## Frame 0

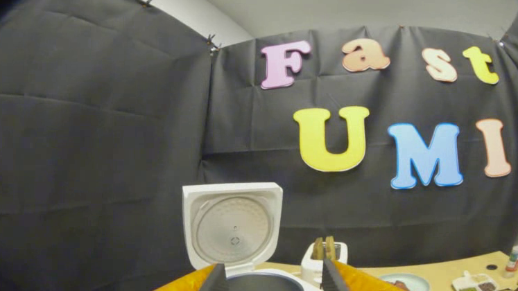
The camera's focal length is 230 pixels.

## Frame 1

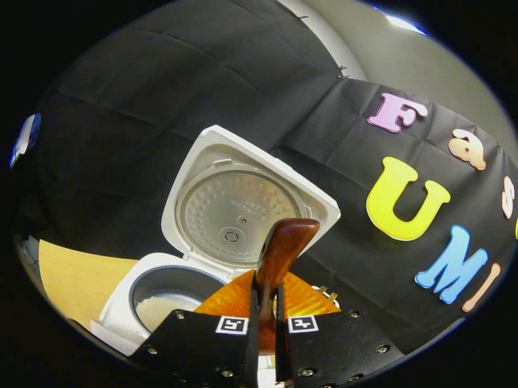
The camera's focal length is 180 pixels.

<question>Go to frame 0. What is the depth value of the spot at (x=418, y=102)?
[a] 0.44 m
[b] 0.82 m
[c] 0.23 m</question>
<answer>[b]</answer>
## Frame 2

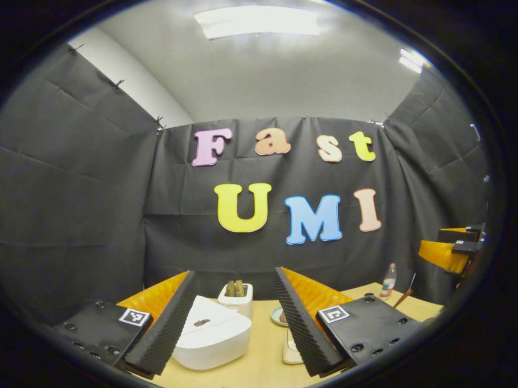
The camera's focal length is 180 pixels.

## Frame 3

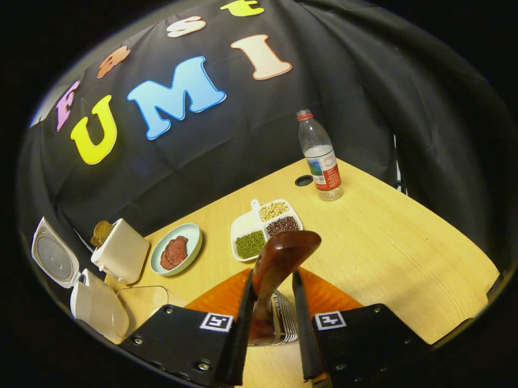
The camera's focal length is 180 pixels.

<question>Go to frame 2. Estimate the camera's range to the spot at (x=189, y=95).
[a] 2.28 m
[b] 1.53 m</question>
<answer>[a]</answer>
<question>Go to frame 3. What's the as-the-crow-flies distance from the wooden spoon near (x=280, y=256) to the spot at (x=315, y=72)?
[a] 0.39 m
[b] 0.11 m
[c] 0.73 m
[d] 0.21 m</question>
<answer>[c]</answer>
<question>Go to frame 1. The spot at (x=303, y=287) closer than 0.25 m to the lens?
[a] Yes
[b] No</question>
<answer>[a]</answer>
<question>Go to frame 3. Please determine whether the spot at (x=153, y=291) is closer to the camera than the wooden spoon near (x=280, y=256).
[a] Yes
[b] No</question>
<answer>[b]</answer>
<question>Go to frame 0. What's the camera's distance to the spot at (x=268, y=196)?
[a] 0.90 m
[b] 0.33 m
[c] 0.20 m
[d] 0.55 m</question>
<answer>[d]</answer>
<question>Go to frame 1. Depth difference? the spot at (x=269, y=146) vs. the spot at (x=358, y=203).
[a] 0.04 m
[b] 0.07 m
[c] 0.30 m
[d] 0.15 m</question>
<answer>[c]</answer>
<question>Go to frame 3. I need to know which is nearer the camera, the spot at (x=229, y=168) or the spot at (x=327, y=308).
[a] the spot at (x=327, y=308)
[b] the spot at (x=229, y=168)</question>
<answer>[a]</answer>
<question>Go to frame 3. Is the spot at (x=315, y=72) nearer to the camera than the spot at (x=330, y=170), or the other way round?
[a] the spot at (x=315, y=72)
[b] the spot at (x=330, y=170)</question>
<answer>[b]</answer>
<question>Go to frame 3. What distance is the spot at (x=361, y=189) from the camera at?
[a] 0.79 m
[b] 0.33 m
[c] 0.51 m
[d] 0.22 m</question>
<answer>[b]</answer>
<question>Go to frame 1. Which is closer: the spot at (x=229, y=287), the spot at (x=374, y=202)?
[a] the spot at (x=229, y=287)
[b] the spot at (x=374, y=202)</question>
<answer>[a]</answer>
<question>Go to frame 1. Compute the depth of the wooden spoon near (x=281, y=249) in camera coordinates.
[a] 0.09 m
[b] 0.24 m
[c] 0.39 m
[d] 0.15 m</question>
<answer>[a]</answer>
